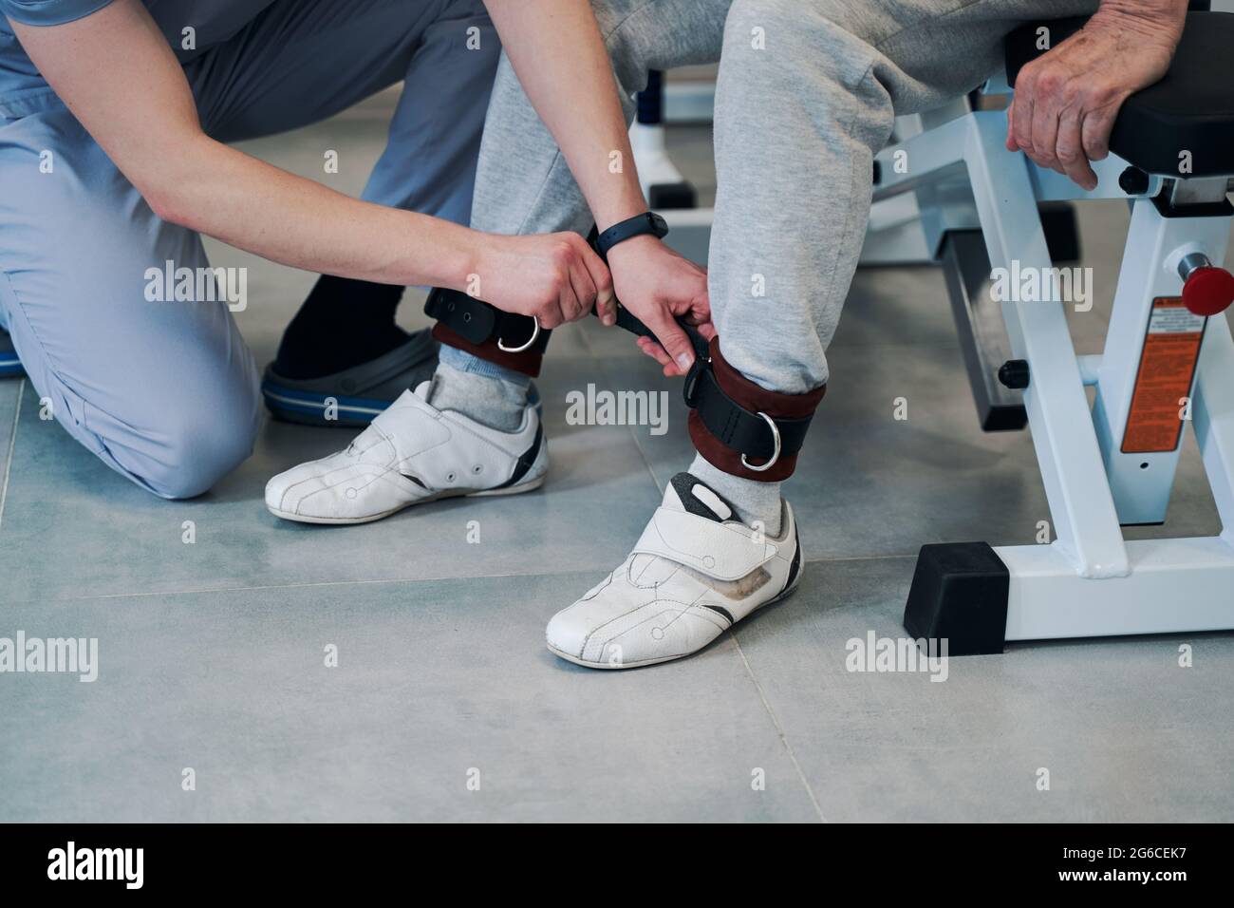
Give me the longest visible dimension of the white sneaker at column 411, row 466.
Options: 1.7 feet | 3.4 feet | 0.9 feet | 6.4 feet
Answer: 0.9 feet
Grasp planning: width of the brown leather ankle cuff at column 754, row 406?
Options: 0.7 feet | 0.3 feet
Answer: 0.3 feet
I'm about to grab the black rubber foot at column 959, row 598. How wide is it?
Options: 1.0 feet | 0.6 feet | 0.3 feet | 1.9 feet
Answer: 0.3 feet
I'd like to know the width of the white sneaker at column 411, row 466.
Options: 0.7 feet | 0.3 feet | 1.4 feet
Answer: 0.3 feet
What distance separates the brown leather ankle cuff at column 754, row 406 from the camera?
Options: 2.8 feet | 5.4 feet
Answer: 5.4 feet
